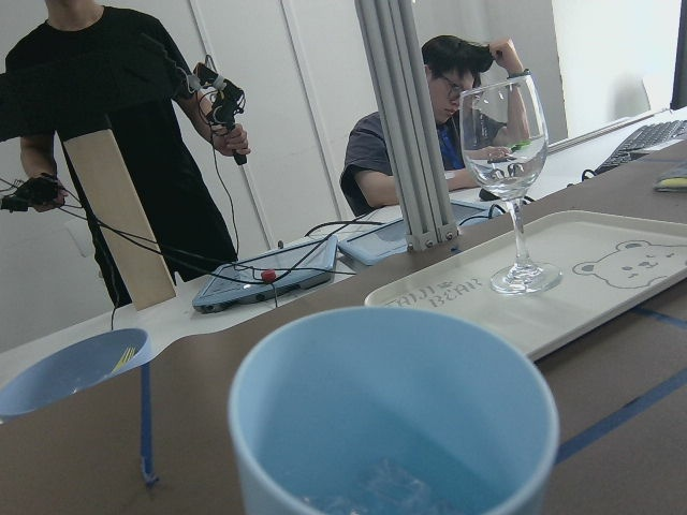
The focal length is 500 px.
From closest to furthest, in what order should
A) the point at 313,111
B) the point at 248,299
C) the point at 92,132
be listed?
the point at 248,299
the point at 92,132
the point at 313,111

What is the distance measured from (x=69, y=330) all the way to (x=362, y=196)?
86.0cm

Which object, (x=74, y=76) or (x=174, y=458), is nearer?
(x=174, y=458)

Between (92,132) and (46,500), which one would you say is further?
(92,132)

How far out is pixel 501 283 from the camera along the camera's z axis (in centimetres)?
50.9

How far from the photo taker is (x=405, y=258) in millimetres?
659

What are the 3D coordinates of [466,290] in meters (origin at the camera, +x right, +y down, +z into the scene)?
(0.128, 0.031, 0.524)

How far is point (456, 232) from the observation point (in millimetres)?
676

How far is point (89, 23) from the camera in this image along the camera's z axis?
1.243 metres

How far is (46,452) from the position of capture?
17.90 inches

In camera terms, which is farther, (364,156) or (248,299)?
(364,156)

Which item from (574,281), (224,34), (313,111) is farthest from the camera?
(313,111)

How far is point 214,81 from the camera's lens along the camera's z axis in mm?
1143

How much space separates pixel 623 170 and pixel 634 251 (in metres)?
0.339

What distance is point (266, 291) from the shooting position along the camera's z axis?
945 mm

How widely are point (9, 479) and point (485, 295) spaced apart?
46.5 cm

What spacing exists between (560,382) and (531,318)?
95 mm

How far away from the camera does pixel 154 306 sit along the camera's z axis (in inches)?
44.28

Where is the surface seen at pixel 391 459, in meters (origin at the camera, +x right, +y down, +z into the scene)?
(0.018, 0.075, 0.188)

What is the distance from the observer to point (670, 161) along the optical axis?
0.754m

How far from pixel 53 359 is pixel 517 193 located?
0.658 metres

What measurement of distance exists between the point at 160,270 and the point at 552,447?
1.099 meters

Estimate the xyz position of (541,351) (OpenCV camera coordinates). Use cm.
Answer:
(14.7, 6.8, 37.1)
